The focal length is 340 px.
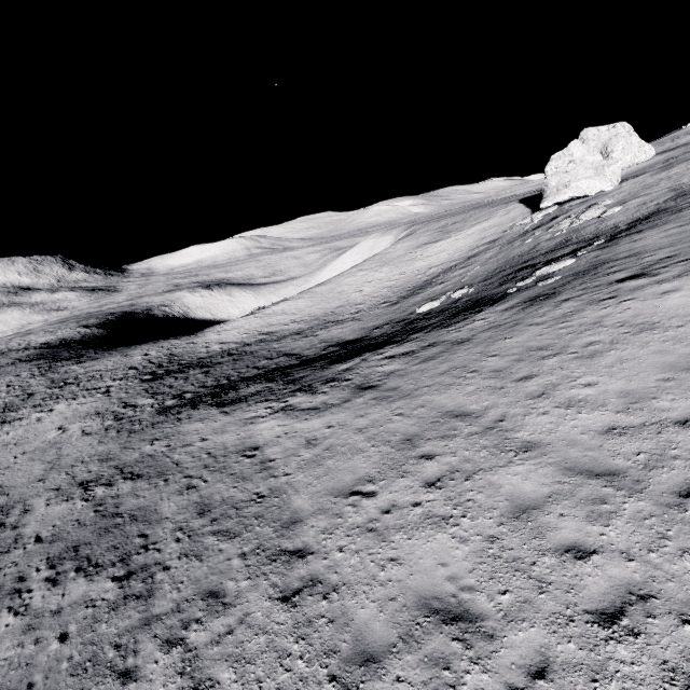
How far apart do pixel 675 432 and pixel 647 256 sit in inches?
467

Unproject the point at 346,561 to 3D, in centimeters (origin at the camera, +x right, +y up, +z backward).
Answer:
(4, -492, -785)

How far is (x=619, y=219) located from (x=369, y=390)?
2242 centimetres

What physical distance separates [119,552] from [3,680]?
3.35 metres

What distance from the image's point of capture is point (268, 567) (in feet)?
27.9

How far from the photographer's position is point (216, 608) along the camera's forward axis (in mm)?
7984

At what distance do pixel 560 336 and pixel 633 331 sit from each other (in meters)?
2.08

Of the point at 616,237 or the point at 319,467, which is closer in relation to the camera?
the point at 319,467

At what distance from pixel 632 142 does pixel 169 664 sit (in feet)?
196

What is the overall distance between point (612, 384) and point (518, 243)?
92.2ft

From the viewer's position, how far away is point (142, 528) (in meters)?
12.0

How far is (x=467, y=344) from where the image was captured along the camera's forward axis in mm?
15477

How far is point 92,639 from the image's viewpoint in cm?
837

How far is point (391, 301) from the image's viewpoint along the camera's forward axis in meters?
37.9

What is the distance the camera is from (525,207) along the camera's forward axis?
4766cm

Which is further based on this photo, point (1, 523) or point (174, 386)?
point (174, 386)

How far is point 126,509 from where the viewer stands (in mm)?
13531

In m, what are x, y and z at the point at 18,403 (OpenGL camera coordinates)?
(-35.30, -6.36, -37.34)

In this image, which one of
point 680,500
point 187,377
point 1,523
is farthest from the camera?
point 187,377

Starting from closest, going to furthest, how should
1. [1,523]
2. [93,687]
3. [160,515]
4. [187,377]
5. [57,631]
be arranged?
1. [93,687]
2. [57,631]
3. [160,515]
4. [1,523]
5. [187,377]

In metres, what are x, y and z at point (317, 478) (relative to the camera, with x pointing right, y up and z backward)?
(-0.88, -4.27, -11.06)

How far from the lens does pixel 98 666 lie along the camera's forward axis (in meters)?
7.66

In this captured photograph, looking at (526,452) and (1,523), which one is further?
(1,523)
